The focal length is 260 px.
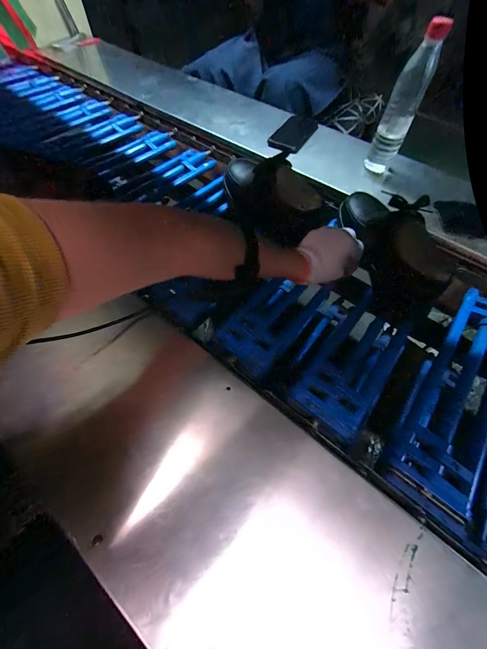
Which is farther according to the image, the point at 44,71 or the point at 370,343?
the point at 44,71

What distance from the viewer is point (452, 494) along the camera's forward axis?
30.1cm

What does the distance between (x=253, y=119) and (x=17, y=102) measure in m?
0.707

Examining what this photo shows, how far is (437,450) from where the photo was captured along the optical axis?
33.0 cm

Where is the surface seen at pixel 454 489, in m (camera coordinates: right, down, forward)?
(0.247, 0.193, 0.305)

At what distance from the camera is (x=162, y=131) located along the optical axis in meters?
0.705

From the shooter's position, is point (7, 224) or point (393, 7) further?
point (393, 7)

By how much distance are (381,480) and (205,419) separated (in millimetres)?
359

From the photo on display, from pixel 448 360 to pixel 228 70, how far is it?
1048 millimetres

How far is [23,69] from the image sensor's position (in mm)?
873

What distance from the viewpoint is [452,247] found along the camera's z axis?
48.8cm

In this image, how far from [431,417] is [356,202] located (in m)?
0.384

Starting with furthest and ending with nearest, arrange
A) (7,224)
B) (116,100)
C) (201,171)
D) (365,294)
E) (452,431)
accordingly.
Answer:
1. (116,100)
2. (201,171)
3. (365,294)
4. (452,431)
5. (7,224)

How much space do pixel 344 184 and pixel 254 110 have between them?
0.374 metres

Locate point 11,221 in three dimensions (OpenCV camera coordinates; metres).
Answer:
(-0.134, -0.060, 0.150)

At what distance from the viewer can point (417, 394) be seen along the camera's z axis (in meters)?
0.366

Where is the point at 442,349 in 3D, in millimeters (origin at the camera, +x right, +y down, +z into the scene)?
(309, 39, 404)

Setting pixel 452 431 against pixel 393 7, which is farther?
pixel 393 7

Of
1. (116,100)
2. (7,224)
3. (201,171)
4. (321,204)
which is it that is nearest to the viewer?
(7,224)

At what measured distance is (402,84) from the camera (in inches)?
18.77

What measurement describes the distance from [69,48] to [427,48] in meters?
1.128

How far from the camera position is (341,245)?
0.420 meters

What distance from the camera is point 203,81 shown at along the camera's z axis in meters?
0.793
